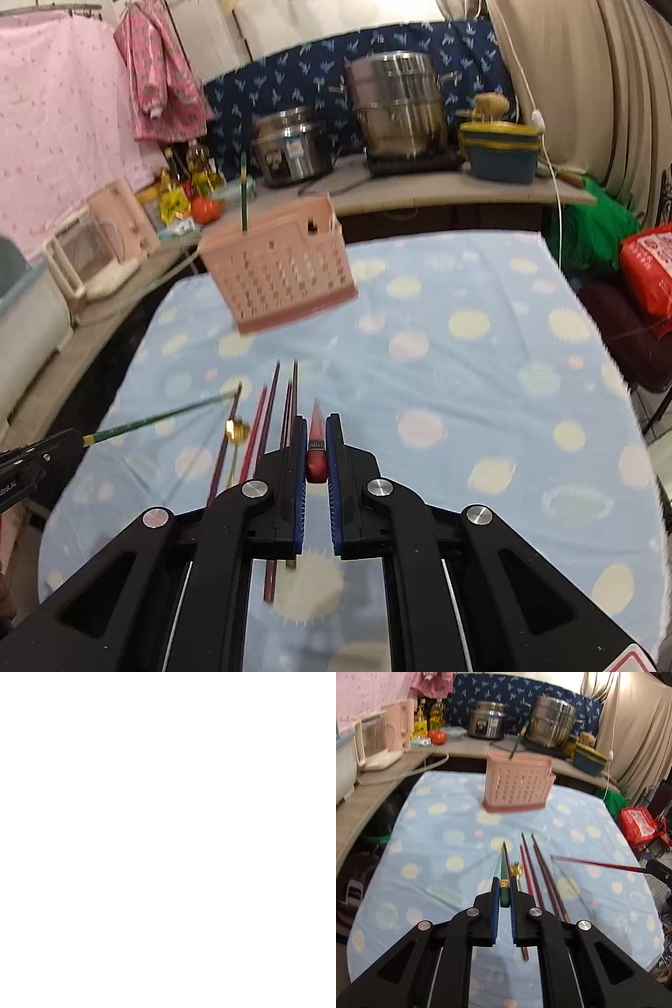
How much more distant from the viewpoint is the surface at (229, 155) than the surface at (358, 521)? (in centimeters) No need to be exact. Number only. 113
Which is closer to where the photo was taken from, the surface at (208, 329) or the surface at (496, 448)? surface at (496, 448)
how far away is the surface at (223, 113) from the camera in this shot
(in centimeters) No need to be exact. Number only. 104
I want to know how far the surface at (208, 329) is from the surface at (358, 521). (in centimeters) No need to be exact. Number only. 49
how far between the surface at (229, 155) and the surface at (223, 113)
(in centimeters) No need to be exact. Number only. 20
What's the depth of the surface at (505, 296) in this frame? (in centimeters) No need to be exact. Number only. 39
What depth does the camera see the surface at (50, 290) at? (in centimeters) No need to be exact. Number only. 45
